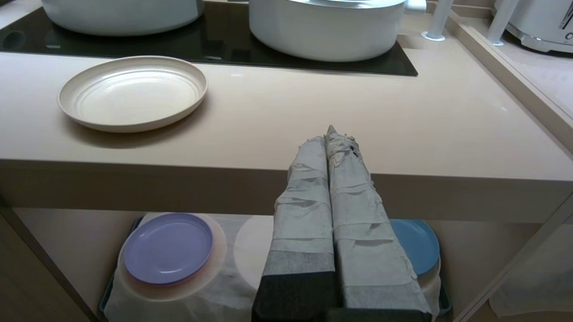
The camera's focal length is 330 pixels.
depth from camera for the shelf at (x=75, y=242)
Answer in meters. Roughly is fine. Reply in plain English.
Looks like 0.61 meters.

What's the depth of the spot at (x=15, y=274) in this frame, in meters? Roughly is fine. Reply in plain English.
It's roughly 0.53 meters from the lens.

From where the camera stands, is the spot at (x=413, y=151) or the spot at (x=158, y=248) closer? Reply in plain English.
The spot at (x=413, y=151) is nearer.

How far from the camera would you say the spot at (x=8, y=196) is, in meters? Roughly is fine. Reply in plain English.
It's roughly 0.43 meters from the lens.

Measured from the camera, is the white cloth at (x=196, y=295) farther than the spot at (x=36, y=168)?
yes

